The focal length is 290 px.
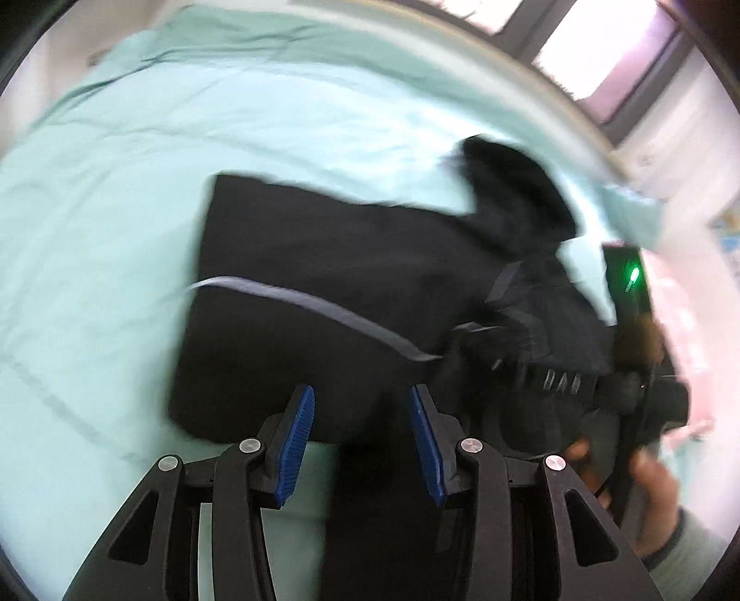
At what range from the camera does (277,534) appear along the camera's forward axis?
0.14 meters

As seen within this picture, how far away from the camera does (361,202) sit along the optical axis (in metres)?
0.29

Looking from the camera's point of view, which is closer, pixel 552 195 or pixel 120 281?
pixel 120 281

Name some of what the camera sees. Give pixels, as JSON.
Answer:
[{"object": "black hooded jacket", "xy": [323, 287]}, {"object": "pale mint bed sheet", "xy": [116, 207]}, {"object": "green light", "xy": [632, 277]}]

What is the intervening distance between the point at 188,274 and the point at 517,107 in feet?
3.06

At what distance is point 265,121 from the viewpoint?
0.30 m

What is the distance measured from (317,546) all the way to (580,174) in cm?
110.5

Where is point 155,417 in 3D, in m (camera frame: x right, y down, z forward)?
(-0.135, 0.067, 0.140)

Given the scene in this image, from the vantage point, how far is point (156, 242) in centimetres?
19.3

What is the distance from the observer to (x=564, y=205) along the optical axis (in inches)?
15.66

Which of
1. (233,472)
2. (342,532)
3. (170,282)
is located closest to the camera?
(233,472)

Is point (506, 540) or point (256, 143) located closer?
point (506, 540)

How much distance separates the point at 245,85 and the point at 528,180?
505 millimetres

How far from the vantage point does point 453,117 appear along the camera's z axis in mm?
518

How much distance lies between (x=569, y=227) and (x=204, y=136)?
1.953 ft

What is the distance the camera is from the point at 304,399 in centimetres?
10.2

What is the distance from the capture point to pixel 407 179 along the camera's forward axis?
346 millimetres

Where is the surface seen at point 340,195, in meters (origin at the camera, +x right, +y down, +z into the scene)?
(-0.025, -0.125, 0.287)
